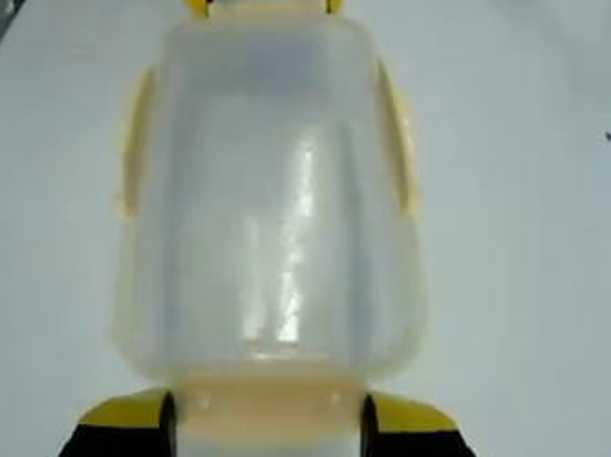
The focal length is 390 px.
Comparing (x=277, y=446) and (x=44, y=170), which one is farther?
(x=44, y=170)

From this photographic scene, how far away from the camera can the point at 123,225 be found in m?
0.202

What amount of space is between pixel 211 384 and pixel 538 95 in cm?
34.0

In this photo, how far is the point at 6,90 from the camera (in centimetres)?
22.3

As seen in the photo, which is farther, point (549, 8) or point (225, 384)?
point (549, 8)

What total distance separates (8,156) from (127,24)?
14.0 cm

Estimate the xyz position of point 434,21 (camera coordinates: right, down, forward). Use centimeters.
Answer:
(12.0, -18.4, 30.0)

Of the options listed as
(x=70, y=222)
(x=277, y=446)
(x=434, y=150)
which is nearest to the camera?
(x=277, y=446)

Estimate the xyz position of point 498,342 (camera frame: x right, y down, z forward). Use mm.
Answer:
(118, 68, 207)

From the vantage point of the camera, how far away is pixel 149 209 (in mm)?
195

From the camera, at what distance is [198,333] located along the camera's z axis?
17.2cm

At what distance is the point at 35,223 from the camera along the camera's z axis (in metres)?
0.194

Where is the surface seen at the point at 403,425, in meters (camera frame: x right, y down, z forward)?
(0.026, 0.050, 0.088)

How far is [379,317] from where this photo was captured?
0.199 m

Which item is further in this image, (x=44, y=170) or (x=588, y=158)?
(x=588, y=158)

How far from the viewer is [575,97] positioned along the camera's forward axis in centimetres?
30.0

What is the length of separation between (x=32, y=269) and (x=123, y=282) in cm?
6.1

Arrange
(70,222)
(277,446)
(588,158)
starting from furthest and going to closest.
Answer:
(588,158), (70,222), (277,446)

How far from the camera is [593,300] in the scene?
0.227 metres

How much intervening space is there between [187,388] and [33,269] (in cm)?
14.2

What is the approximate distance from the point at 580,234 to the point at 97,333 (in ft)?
1.088

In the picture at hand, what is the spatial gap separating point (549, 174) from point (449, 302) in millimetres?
144

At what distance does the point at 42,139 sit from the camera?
213 millimetres
